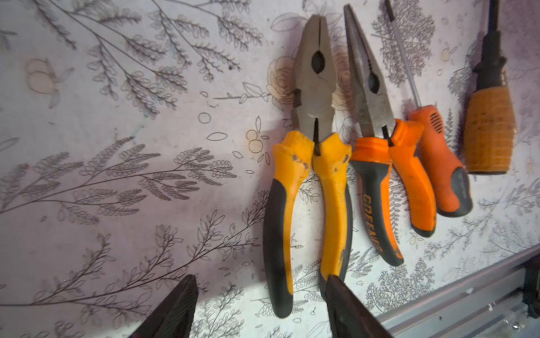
(1) Estimate the distance that separates the orange screwdriver at pixel x=438, y=163 and point x=308, y=209. Round it. Reply in plain English.
Solution: Approximately 11 cm.
(2) Point x=341, y=267 and point x=148, y=210: distance? Round it. Reply in plain English.
Solution: 12 cm
(3) Is the separation between point x=308, y=209 and the camera under 20 cm?
Solution: Yes.
